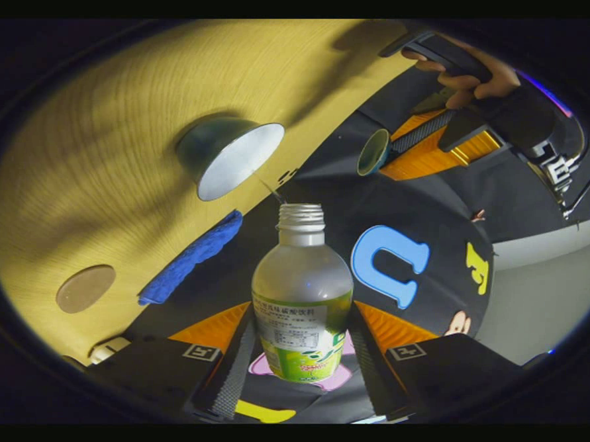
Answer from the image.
Point column 258, row 358 closer than point column 327, row 317? Return a boolean.

False

Which is closest to the camera between point column 440, row 260 and point column 271, row 300? Reply in plain English.

That would be point column 271, row 300.

I'm wondering how far point column 326, row 169 is from point column 383, row 265. Reply in plain English.

44.3 centimetres or so.

Does point column 443, row 204 sit beyond the 100 centimetres mark from the camera? Return a boolean.

False

